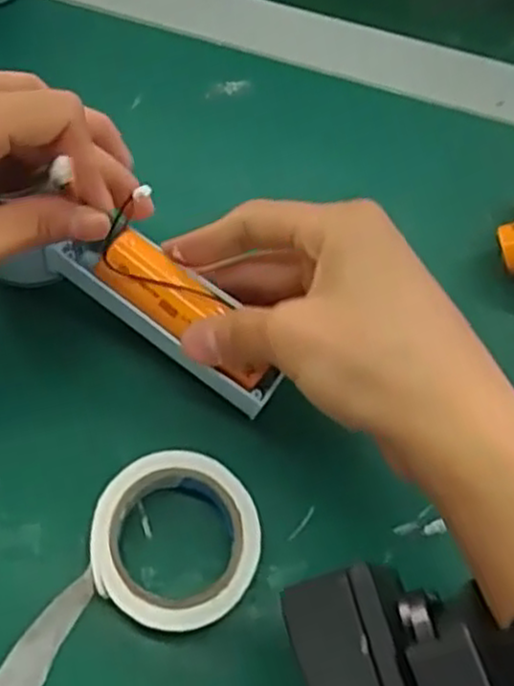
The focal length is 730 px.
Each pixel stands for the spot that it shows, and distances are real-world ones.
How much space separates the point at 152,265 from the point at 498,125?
194 millimetres

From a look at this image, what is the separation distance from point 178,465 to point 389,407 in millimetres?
90

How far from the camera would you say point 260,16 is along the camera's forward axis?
379 mm

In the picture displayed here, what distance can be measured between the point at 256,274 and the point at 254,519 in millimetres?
84

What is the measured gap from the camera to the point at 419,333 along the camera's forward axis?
0.199 metres

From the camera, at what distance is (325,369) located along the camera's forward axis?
0.210m

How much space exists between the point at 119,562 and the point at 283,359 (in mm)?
89

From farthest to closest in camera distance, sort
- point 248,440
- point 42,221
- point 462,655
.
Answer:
point 248,440, point 42,221, point 462,655

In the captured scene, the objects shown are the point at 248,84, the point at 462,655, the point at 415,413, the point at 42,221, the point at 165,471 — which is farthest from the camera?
the point at 248,84

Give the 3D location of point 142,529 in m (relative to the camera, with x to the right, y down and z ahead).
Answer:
(-0.042, 0.065, 0.271)

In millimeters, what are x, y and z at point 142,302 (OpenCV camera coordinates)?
(-42, -15, 263)

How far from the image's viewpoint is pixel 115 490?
25.6cm

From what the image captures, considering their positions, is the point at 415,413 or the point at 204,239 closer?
the point at 415,413

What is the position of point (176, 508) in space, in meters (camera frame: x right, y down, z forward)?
(-0.030, 0.059, 0.276)

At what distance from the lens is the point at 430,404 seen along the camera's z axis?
0.194m

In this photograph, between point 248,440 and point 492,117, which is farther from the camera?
point 492,117

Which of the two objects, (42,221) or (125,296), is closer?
(42,221)

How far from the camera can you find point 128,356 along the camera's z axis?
0.297m

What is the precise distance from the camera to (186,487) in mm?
278

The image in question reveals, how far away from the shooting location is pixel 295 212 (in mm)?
246

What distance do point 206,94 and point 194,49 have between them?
0.099ft

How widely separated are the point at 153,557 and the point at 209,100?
0.209 metres

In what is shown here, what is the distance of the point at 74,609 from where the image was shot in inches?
10.10
